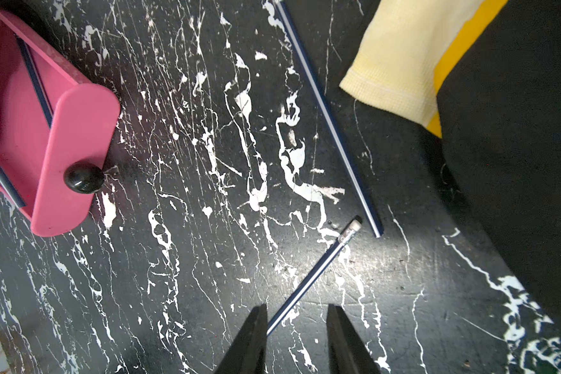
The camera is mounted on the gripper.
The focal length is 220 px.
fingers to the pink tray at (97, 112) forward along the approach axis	15.5 cm
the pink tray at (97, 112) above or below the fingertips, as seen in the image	Above
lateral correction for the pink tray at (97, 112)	Left
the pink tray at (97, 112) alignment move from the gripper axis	Left: 19.7 cm, then up: 6.1 cm
